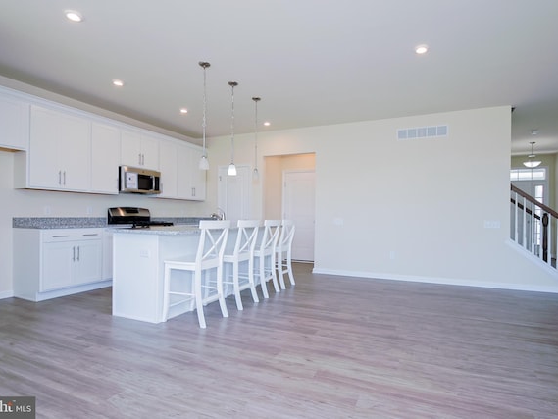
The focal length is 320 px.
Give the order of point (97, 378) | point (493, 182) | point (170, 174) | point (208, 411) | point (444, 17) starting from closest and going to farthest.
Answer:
point (208, 411) → point (97, 378) → point (444, 17) → point (493, 182) → point (170, 174)

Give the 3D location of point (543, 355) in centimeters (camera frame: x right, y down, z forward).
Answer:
(212, 117, 257)

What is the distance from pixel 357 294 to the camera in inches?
177

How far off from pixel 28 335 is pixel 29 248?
5.24 feet

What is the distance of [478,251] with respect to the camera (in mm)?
5112

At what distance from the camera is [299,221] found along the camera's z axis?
25.2 ft

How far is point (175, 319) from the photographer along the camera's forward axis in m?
3.41

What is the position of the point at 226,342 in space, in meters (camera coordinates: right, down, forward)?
(-0.46, 1.15, 2.78)

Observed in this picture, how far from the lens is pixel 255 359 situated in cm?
247

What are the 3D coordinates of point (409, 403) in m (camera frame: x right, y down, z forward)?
(0.78, 1.16, 1.92)

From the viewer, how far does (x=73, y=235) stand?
439 cm

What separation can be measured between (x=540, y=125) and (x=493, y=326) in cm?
491

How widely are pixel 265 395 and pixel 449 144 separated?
4.93 meters

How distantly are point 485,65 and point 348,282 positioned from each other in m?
3.54

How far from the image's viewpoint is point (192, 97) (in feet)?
15.8

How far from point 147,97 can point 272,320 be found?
372 centimetres

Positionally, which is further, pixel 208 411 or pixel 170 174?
pixel 170 174

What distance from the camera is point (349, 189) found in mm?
6001

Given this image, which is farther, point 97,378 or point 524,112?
point 524,112

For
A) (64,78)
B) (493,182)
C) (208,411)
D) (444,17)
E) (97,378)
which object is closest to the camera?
(208,411)

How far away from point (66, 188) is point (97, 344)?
8.90 feet

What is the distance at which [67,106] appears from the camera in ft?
14.7

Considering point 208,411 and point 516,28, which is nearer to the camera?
point 208,411
